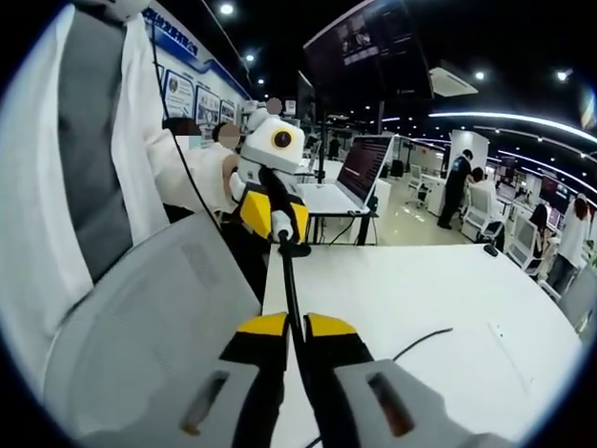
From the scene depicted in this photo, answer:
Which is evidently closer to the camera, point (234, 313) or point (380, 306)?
point (234, 313)

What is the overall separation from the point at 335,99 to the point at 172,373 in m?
0.947

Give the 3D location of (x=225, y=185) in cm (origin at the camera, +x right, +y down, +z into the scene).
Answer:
(-11.4, -5.9, 29.4)

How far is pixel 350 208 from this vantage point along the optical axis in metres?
0.606

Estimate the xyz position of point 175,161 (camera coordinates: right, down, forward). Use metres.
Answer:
(-0.212, -0.107, 0.289)

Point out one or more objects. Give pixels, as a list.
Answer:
- cable (291, 296)

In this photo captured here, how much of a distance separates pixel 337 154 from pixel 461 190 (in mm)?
2897

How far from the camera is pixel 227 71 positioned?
8.462 feet

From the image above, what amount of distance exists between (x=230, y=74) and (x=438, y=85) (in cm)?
361.7

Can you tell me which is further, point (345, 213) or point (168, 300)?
point (345, 213)

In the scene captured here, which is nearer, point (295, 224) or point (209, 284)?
point (295, 224)

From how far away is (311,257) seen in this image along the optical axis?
612 mm

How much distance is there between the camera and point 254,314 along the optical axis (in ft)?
1.247

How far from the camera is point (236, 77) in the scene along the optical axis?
292.2cm

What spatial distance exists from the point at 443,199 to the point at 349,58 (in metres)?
3.802

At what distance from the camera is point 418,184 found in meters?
3.947

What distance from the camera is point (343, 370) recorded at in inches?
2.09

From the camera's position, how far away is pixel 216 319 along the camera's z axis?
27.3cm
